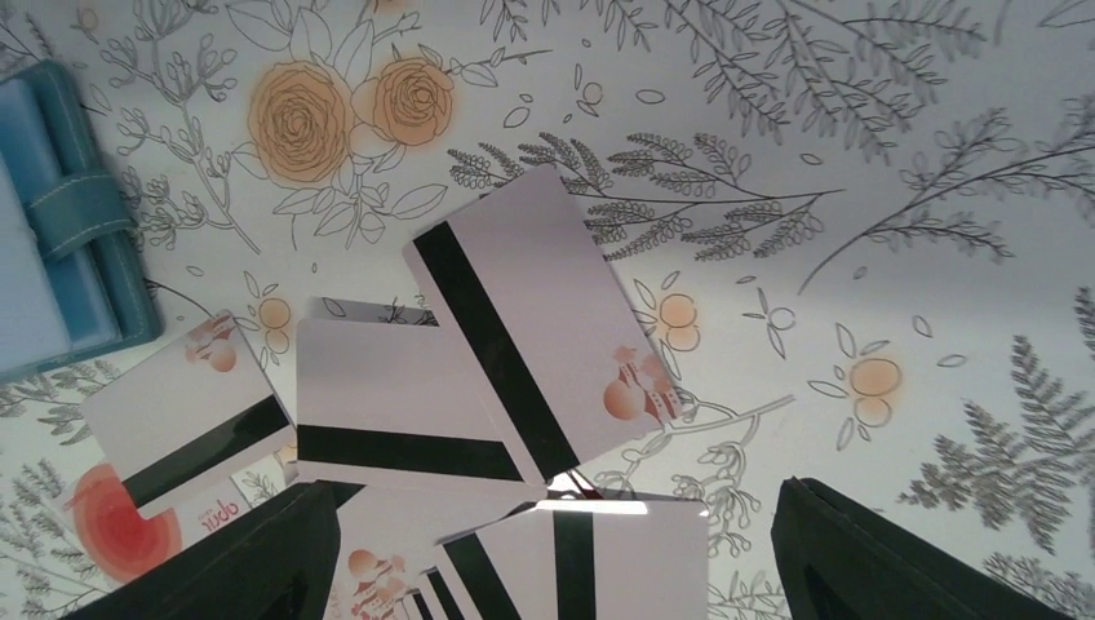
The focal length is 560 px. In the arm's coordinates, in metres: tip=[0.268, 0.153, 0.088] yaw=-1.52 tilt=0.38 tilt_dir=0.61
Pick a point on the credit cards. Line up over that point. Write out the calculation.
Credit cards: pixel (517, 349)
Spot straight below the gripper: (615, 396)
Error right in the picture ~ -0.029 m
Error up in the picture ~ 0.014 m
Picture right, in the arm's axes = (cos(yaw), sin(yaw)) = (cos(-1.52), sin(-1.52)) = (0.051, -0.999)
Picture up, in the arm's axes = (-sin(yaw), cos(yaw)) = (0.999, 0.051)
Move = error right * picture right + error up * picture up = -0.029 * (0.051, -0.999) + 0.014 * (0.999, 0.051) = (0.013, 0.030) m
Goal = tip + move = (0.268, 0.153) + (0.013, 0.030) = (0.281, 0.183) m
Distance to move = sqrt(0.013**2 + 0.030**2) = 0.033 m
Lined up before moving (within 0.02 m)? 0.033 >= 0.02, so no
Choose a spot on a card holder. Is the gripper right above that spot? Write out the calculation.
Card holder: pixel (116, 297)
Spot straight below the gripper: (615, 396)
Error right in the picture ~ -0.183 m
Error up in the picture ~ 0.028 m
Picture right, in the arm's axes = (cos(yaw), sin(yaw)) = (cos(-1.52), sin(-1.52)) = (0.051, -0.999)
Picture up, in the arm's axes = (-sin(yaw), cos(yaw)) = (0.999, 0.051)
Move = error right * picture right + error up * picture up = -0.183 * (0.051, -0.999) + 0.028 * (0.999, 0.051) = (0.019, 0.184) m
Goal = tip + move = (0.268, 0.153) + (0.019, 0.184) = (0.287, 0.337) m
Distance to move = sqrt(0.019**2 + 0.184**2) = 0.185 m
Lined up (within 0.02 m)? 0.185 >= 0.02, so no
